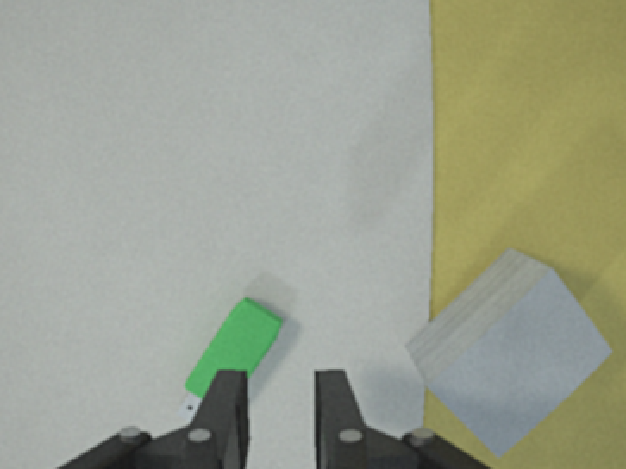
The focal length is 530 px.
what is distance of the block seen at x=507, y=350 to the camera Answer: It's 15.2 cm away.
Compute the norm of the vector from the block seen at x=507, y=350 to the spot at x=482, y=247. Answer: That's roughly 4.5 cm.
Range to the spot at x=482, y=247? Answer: That's 18.4 cm.
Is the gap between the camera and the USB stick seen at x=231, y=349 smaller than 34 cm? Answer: Yes.
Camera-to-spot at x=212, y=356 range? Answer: It's 17.8 cm away.
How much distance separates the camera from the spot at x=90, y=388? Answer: Close to 18.7 cm.
